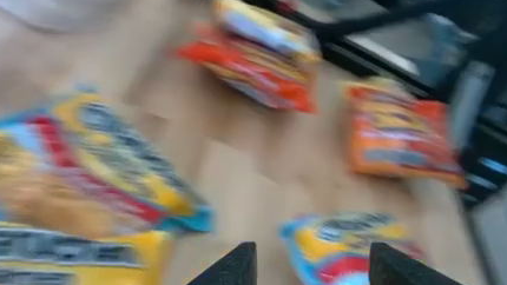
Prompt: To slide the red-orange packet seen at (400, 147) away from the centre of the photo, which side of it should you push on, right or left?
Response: left

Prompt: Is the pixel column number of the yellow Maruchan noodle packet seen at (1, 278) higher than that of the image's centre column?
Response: no

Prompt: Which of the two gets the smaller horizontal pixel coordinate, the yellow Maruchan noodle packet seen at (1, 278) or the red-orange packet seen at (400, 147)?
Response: the yellow Maruchan noodle packet

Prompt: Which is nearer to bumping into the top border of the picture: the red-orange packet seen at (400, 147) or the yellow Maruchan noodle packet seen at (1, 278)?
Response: the red-orange packet

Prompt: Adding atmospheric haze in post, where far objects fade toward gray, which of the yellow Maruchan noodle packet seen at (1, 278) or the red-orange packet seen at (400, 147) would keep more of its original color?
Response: the yellow Maruchan noodle packet

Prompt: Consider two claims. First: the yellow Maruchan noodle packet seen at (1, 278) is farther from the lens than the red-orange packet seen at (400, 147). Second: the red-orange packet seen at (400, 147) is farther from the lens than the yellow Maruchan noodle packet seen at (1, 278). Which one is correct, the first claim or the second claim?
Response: the second claim

